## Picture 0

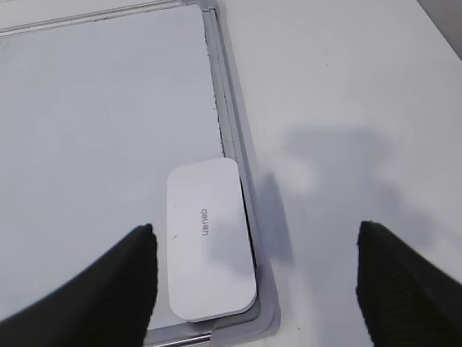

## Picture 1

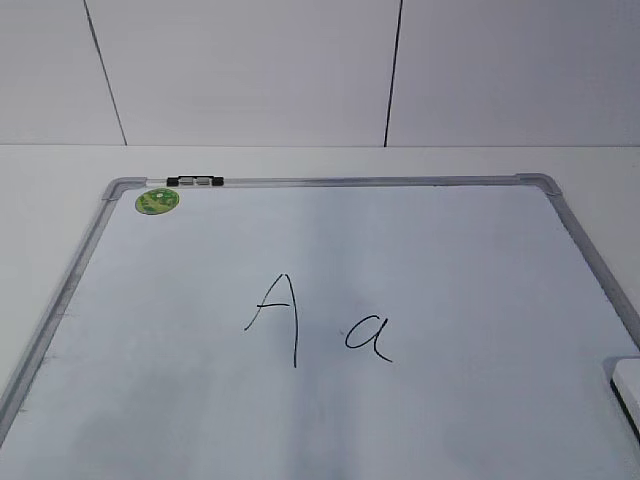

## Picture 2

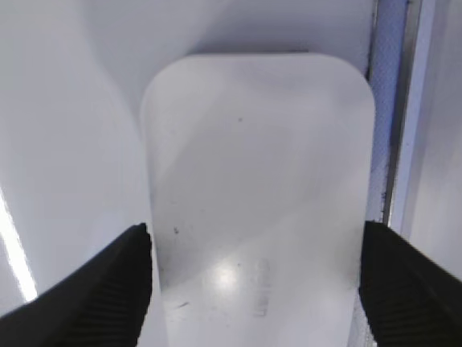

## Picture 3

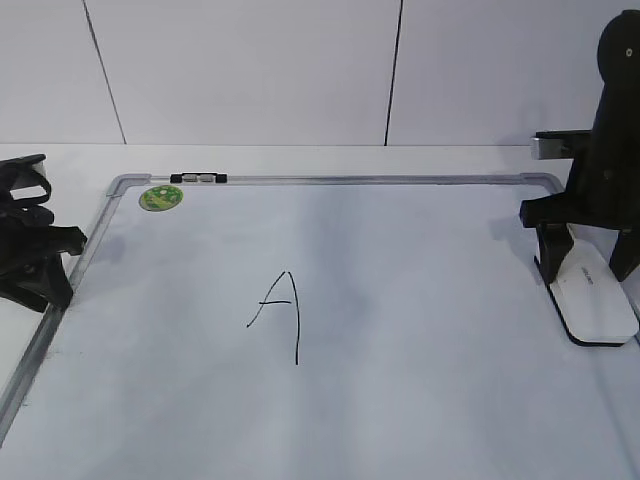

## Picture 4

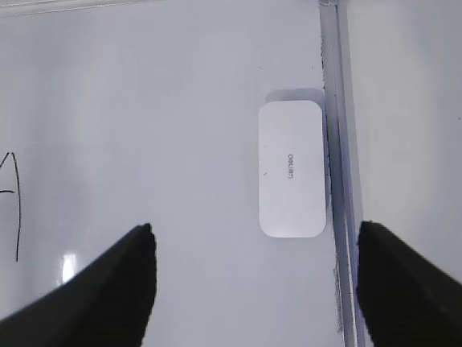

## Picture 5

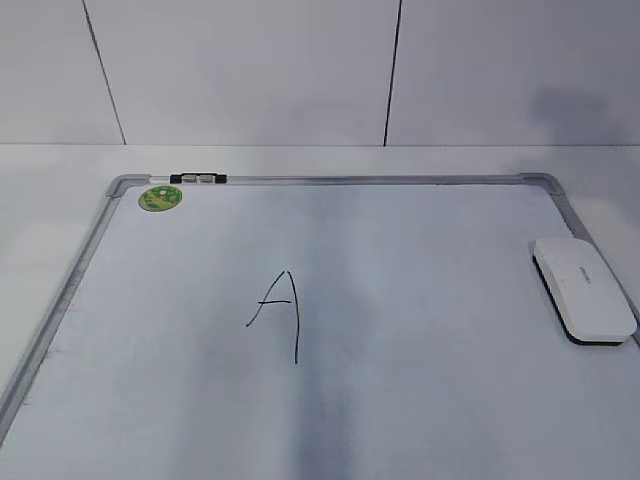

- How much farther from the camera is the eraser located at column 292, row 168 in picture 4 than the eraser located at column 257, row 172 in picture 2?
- 26.6 centimetres
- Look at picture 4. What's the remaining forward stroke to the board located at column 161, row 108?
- approx. 32.0 centimetres
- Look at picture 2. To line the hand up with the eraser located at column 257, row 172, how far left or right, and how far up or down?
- 0.1 centimetres to the right / 2.6 centimetres up
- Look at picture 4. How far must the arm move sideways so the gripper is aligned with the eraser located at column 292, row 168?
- 4.0 centimetres to the right
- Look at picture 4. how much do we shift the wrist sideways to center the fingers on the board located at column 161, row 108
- 9.6 centimetres to the left
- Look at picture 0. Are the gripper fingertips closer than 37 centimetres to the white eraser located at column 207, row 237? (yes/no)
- yes
